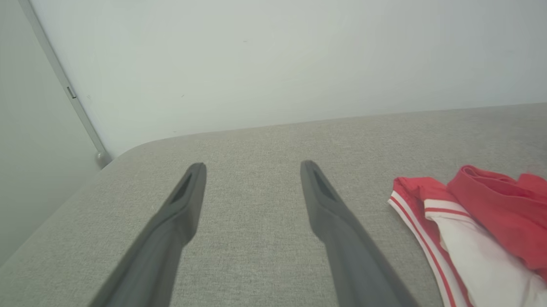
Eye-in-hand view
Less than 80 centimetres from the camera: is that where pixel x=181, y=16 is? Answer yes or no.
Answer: Yes
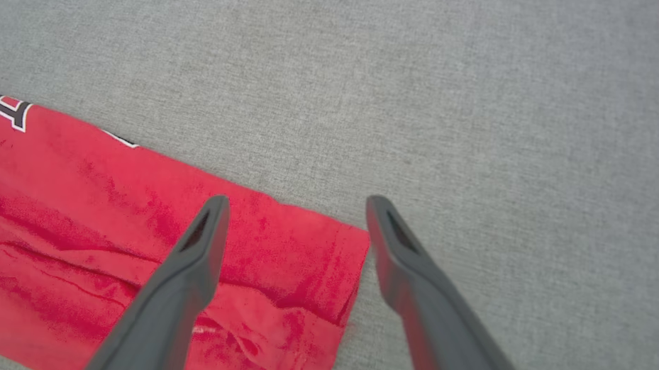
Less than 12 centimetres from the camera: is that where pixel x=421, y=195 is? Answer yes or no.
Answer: No
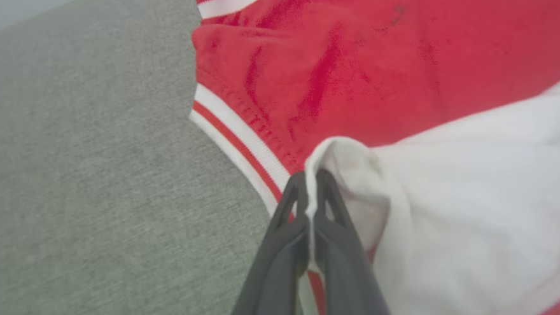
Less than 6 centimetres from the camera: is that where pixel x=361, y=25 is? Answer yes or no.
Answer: No
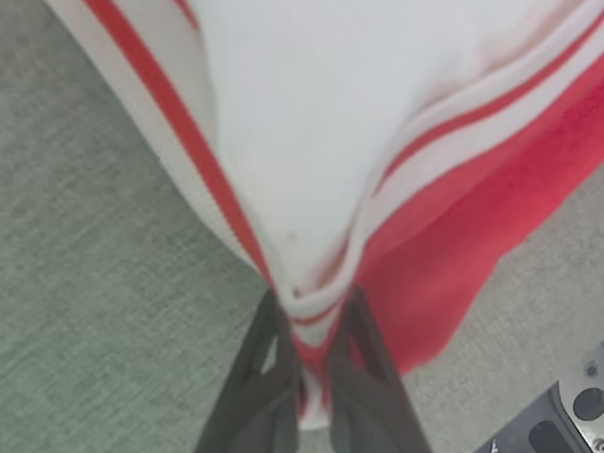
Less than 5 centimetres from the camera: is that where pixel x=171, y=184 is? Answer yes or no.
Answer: No
